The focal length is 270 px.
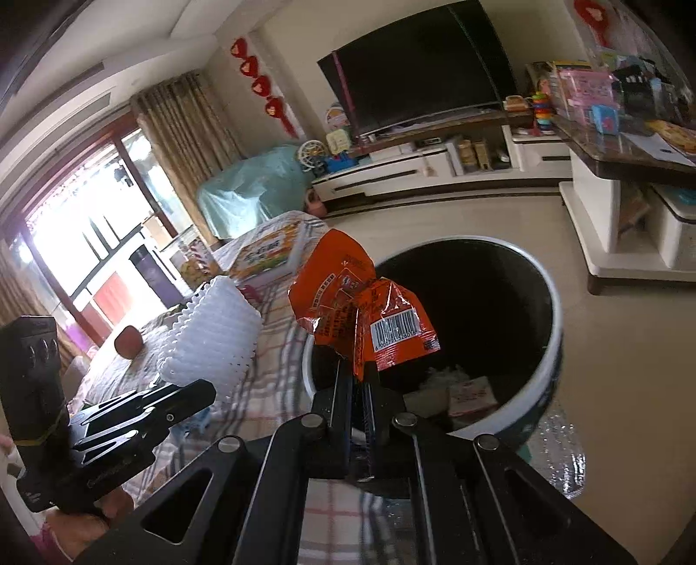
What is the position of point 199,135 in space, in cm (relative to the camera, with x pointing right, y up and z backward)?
(-160.8, 170.9, -208.6)

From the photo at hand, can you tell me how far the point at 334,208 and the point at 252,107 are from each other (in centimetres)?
149.1

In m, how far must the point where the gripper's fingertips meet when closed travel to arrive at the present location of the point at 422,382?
0.18

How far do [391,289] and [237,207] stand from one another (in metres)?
2.22

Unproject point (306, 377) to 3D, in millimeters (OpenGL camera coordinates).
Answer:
(-35, -60, -194)

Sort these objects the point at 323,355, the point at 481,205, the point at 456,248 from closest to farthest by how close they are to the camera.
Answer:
the point at 323,355
the point at 456,248
the point at 481,205

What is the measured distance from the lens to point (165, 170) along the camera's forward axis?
75.13 inches

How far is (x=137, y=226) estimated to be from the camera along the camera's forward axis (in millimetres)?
2778

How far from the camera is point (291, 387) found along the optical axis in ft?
0.70

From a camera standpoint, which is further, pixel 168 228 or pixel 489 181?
pixel 168 228

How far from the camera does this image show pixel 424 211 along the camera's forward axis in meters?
1.54

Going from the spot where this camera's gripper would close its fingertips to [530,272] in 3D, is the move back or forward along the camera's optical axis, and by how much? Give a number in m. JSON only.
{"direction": "forward", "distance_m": 0.049}

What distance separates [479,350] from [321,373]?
18.7 centimetres

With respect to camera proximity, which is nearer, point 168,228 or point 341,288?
point 341,288

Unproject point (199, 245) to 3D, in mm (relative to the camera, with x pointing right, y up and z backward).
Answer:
(-352, 121, -536)

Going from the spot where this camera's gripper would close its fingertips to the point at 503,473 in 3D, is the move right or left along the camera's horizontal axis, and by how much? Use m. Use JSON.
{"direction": "right", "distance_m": 0.039}

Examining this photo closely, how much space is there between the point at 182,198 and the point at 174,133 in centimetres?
73.4

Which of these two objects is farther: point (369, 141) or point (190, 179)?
point (190, 179)

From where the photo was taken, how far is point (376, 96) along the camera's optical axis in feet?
4.61

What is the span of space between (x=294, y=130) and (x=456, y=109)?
1.44 meters

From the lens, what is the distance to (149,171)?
2192 millimetres

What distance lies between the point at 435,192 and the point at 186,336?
170.9 cm

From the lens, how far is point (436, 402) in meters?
0.25

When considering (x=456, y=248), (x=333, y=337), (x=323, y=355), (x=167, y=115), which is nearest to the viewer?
(x=333, y=337)

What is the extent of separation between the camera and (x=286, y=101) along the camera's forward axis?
1.82 m

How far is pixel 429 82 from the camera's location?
1175mm

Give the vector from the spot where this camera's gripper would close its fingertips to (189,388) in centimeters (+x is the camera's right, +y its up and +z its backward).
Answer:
(-10.4, -2.0, -0.9)
